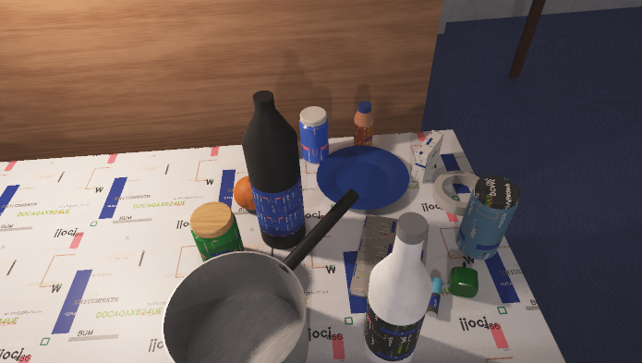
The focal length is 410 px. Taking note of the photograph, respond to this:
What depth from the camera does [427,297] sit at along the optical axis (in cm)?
48.8

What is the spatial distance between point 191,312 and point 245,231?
0.673 ft

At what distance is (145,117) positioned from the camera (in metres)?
1.23

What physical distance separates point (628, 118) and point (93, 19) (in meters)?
2.46

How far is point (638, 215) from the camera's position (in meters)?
1.74

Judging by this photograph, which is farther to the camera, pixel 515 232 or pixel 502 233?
pixel 515 232

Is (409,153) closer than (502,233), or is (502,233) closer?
(502,233)

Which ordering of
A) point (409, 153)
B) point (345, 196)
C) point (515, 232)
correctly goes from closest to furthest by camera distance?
point (345, 196)
point (409, 153)
point (515, 232)

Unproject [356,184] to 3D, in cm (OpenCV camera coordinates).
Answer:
(7.5, 0.6, 88.8)

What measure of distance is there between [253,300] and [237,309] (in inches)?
1.18

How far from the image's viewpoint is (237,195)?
81.2 cm

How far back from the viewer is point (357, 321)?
0.67 meters

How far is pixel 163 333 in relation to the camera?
54.4 cm

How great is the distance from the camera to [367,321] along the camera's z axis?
1.859 feet

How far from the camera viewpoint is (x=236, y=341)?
2.124 ft

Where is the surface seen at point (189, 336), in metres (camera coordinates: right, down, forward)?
(-0.210, 0.248, 0.650)

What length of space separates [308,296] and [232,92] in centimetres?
70.7

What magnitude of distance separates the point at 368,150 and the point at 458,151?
0.684ft

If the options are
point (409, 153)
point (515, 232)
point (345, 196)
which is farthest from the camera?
point (515, 232)

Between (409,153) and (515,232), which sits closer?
(409,153)

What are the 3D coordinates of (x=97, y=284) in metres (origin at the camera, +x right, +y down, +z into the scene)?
(-0.406, 0.188, 0.731)

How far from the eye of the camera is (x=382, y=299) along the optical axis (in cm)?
48.8

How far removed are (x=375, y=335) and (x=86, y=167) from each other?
2.586 ft
